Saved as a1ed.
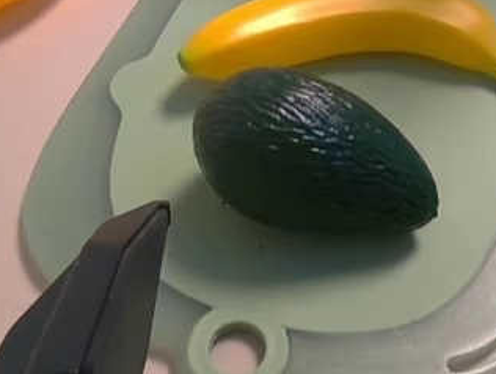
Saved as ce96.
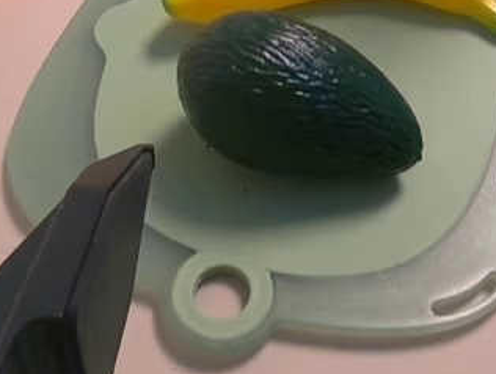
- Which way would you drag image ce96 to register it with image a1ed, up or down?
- down
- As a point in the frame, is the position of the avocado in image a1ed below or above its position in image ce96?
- below
